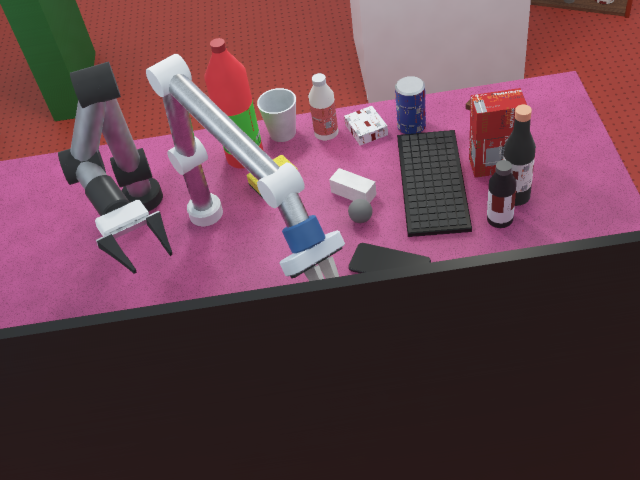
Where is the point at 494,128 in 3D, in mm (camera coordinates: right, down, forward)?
(353, -226, 1669)

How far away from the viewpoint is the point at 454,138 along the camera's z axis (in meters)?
1.84

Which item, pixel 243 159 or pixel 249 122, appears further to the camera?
pixel 249 122

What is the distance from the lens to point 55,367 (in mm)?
1303

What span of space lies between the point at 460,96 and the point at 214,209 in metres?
0.65

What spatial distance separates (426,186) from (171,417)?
711mm

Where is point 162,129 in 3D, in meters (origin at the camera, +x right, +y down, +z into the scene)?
(-0.613, -0.430, 3.206)

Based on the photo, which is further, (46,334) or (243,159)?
(243,159)

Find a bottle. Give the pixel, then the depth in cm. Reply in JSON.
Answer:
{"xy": [231, 93], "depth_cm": 171.4}

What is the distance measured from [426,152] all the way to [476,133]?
16.4 cm

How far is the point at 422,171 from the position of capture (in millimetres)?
1780

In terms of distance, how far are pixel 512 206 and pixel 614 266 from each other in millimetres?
393

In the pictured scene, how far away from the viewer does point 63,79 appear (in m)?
3.17

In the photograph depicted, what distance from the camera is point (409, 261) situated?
1627 mm

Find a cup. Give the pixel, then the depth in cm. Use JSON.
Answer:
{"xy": [279, 122], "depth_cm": 186.1}

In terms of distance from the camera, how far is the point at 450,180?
5.751 ft

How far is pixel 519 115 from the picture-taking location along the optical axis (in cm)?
154.5

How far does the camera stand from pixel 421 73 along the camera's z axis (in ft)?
10.11

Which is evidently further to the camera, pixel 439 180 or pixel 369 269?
pixel 439 180
